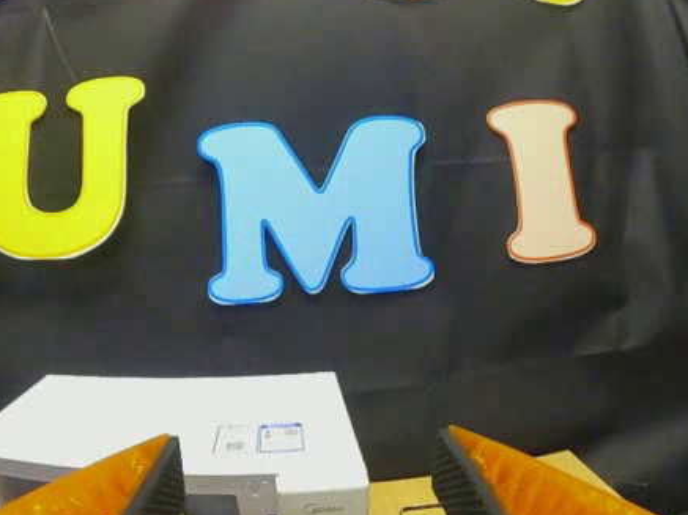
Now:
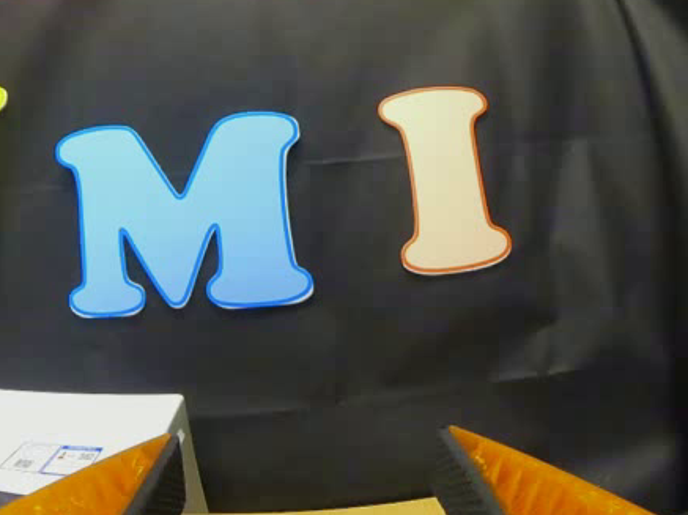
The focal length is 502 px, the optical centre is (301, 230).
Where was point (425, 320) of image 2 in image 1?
[523, 303]
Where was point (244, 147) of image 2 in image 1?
[378, 148]
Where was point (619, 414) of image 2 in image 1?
[672, 387]
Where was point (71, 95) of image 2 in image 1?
[207, 90]
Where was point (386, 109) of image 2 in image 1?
[493, 118]
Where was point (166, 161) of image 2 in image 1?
[305, 158]
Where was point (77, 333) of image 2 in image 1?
[213, 319]
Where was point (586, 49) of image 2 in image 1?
[651, 70]
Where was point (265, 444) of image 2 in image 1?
[386, 417]
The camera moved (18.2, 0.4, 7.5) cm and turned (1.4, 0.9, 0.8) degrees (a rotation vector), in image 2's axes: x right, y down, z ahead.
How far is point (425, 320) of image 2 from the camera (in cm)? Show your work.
Same point in image 1: (523, 303)
Lens distortion: too large to triangulate
Depth ≈ 69.3 cm
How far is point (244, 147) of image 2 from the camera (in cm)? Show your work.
Same point in image 1: (378, 148)
Lens distortion: too large to triangulate
Depth ≈ 68.6 cm
